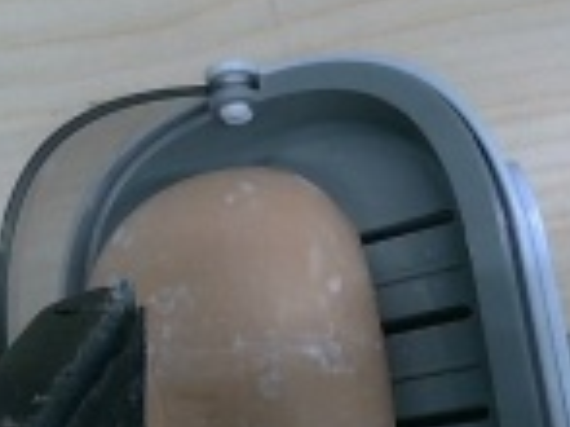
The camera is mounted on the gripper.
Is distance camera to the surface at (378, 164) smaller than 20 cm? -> yes
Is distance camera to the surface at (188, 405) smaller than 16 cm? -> yes
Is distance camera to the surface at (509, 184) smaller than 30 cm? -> yes
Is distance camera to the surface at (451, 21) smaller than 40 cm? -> yes
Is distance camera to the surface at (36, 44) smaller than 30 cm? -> yes
